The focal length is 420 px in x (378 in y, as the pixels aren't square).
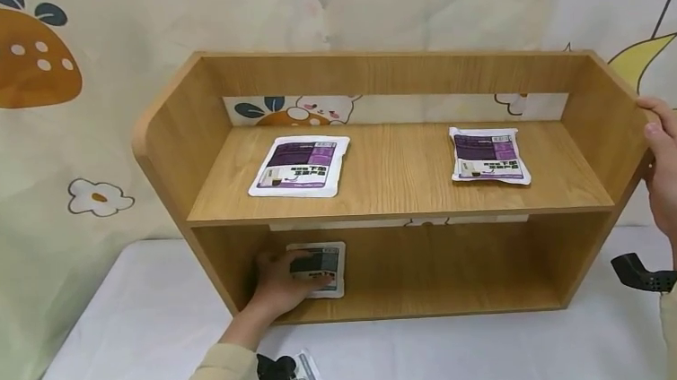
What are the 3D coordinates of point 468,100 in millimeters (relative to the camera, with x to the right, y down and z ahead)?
(182, -142, 568)

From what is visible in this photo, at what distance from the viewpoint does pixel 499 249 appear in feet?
2.265

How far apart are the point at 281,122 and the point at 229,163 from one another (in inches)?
4.26

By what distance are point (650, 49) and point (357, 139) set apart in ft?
1.305

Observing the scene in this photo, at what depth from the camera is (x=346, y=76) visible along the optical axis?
1.784 ft

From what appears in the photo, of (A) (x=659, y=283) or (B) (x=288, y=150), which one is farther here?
(B) (x=288, y=150)

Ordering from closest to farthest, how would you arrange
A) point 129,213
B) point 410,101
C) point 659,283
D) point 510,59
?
point 659,283, point 510,59, point 410,101, point 129,213

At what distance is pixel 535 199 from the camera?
1.483 feet

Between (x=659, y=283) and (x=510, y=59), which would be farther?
(x=510, y=59)

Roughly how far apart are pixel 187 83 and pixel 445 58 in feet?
0.977

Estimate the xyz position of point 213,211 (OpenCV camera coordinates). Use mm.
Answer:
(-132, 26, 493)

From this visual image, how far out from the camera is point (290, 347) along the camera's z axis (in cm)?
61.8

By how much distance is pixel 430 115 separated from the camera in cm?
59.2

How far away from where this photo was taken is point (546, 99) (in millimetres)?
565

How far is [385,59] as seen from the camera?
1.696ft

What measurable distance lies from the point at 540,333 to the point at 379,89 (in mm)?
457

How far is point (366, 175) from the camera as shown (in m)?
0.514

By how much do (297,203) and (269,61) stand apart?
20.4 cm

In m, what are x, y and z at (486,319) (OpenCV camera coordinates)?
(0.225, 0.223, 0.616)

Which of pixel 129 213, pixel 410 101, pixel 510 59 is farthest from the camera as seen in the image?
pixel 129 213

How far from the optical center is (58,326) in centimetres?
69.9

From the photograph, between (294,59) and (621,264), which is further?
(294,59)

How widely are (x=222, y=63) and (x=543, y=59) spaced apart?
1.314 feet
